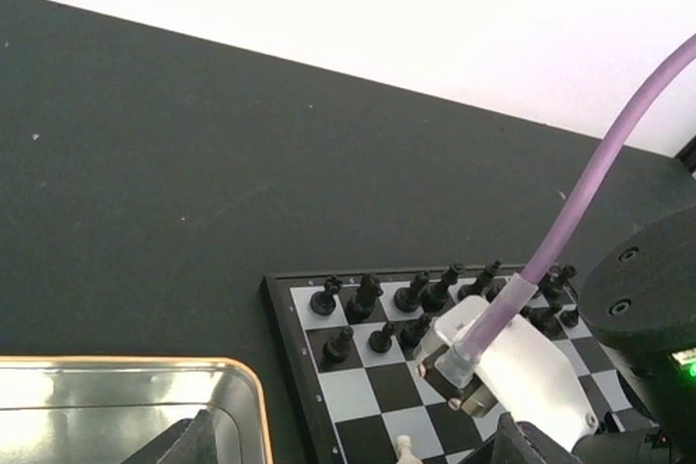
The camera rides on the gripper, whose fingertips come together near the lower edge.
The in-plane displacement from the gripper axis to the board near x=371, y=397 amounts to 0.7 centimetres right and 14.9 centimetres down.
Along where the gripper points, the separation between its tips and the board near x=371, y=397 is 19.4 centimetres.
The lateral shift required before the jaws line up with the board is 0.7 centimetres right.
